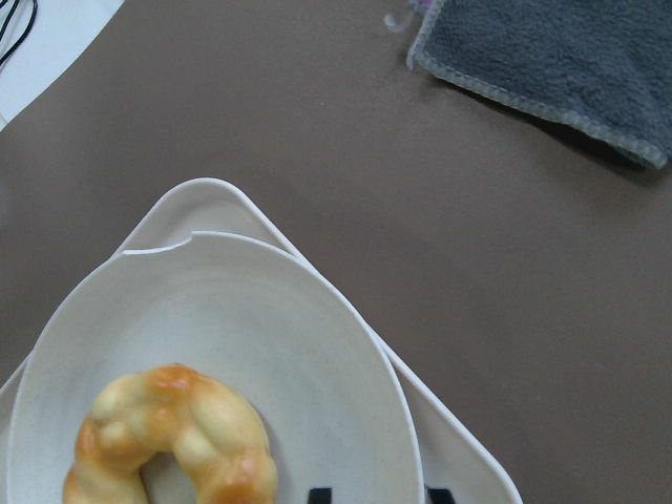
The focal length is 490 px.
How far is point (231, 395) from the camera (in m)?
0.197
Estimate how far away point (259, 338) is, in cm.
21.9
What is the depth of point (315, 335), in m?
0.204
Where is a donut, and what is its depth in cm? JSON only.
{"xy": [173, 441], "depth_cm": 18.9}
